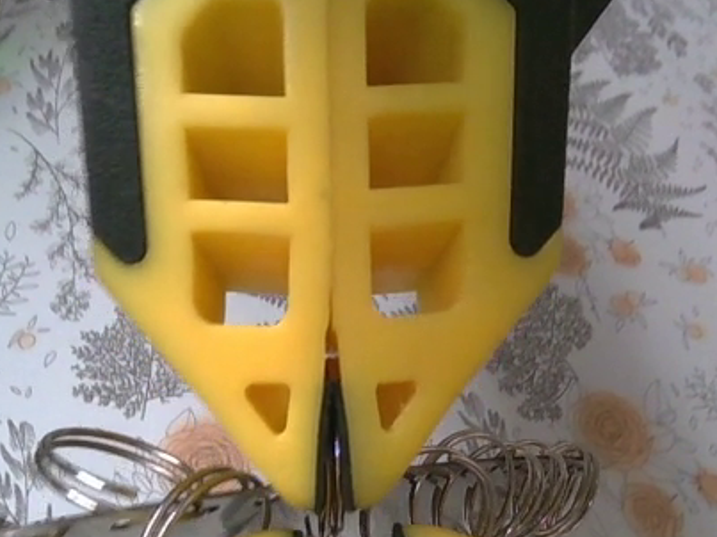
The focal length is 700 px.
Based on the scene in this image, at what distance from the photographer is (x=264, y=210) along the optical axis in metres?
0.07

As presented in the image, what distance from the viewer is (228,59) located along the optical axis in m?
0.08

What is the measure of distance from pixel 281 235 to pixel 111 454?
246 mm

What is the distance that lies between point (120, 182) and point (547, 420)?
300 millimetres

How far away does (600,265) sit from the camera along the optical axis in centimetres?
40.0

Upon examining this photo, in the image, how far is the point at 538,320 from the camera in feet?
1.21

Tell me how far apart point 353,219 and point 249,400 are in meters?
0.02

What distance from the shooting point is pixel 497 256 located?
77 millimetres

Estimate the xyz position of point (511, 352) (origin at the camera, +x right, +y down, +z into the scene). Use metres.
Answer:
(0.078, 0.043, 0.354)

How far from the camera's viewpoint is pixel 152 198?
0.238 ft

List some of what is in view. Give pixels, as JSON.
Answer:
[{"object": "keyring", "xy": [515, 484]}]

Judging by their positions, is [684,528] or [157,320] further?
[684,528]

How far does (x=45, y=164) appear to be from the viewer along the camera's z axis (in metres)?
0.37

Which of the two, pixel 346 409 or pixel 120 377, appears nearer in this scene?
pixel 346 409

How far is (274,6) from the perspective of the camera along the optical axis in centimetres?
7.1

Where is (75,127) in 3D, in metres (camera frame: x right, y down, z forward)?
(-0.159, -0.079, 0.387)

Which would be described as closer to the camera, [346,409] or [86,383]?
[346,409]
